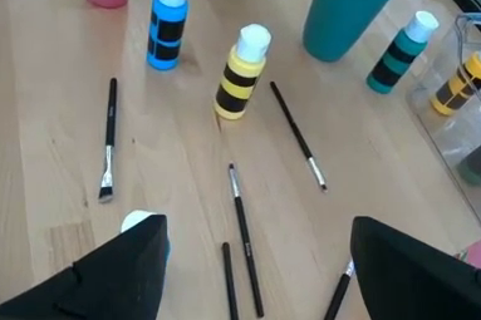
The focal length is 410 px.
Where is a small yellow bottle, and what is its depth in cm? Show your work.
Pixel: (248, 53)
Opposite edges: (226, 66), (257, 76)
Size in pixels = √((257 − 226)² + (76 − 66)²) = 33 px
Actual size ≈ 2.9 cm
Distance = focal length × actual size ÷ size in pixels = 410 × 2.9 ÷ 33 = 36.0 cm
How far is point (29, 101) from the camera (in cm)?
37.8
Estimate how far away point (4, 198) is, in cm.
32.4
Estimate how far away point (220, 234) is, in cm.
34.9
